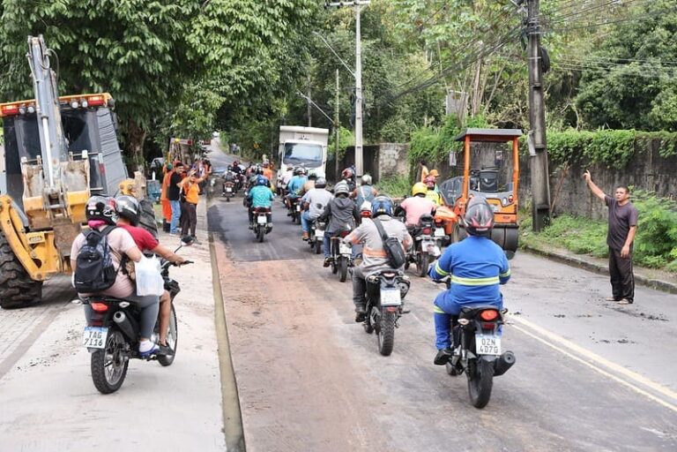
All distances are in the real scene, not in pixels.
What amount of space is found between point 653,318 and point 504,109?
2903 centimetres

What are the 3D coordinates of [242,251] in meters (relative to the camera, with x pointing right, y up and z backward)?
(-2.19, -0.58, -17.75)

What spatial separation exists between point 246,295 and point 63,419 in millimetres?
6290

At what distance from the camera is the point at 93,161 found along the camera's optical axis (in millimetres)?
12625

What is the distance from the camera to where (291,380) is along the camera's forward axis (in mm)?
7387

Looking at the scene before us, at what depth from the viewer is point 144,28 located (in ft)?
53.0

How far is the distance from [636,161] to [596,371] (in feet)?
39.1

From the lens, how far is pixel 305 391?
700cm

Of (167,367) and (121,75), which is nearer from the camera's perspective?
(167,367)

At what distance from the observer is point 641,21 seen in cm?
3097

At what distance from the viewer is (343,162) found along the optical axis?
49.0 m

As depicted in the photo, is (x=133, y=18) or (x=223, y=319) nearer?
(x=223, y=319)

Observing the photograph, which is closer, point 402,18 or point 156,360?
point 156,360

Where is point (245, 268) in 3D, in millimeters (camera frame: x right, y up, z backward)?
(-1811, -833, -15078)

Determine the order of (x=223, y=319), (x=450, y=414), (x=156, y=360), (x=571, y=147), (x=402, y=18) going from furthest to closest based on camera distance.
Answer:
(x=402, y=18) → (x=571, y=147) → (x=223, y=319) → (x=156, y=360) → (x=450, y=414)

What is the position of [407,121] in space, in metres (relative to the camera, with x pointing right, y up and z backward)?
(4.38, 6.61, -49.03)

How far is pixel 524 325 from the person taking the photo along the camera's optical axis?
976 cm

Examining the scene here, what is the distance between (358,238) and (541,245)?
35.0 feet

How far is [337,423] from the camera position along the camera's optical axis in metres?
6.09

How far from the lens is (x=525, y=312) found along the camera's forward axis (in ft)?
34.7

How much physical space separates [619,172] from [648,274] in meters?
5.60

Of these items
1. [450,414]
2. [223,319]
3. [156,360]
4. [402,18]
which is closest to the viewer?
[450,414]

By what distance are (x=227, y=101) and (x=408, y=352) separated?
27.5 metres
